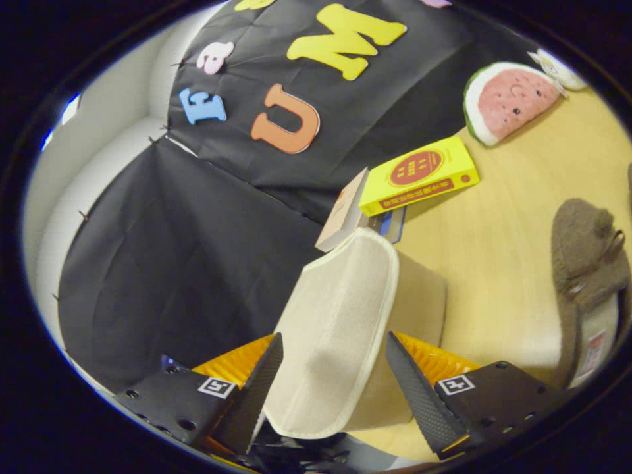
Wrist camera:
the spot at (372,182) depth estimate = 512 millimeters.
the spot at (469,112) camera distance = 264 millimeters.
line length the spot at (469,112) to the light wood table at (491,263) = 344 millimeters.
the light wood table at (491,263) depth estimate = 205 millimeters.
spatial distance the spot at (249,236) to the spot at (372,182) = 760 millimeters.
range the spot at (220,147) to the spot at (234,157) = 123 millimeters.
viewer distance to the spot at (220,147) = 1005 millimeters.
